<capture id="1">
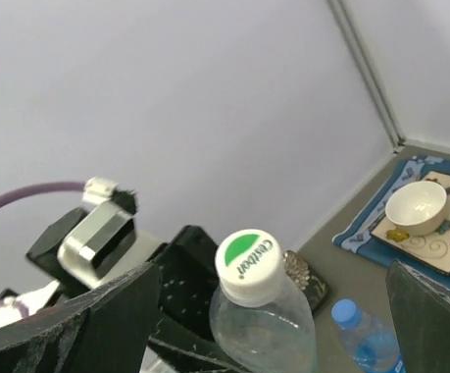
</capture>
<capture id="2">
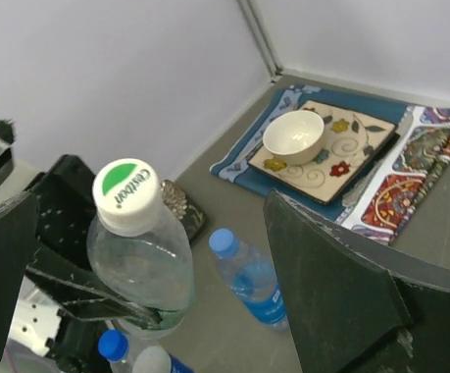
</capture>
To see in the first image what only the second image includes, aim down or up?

Down.

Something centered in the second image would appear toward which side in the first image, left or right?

Right.

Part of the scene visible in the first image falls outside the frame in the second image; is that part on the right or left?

Left.

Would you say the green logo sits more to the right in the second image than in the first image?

No.

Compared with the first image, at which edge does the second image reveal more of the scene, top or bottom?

Bottom.

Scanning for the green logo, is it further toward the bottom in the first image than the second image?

Yes.

